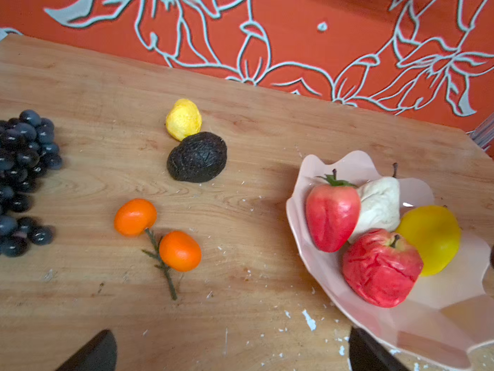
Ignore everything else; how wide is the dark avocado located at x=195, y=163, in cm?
7.5

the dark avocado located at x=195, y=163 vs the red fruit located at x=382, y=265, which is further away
dark avocado

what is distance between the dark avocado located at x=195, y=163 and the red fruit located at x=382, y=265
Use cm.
22.9

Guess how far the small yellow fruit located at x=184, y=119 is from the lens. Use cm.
34.4

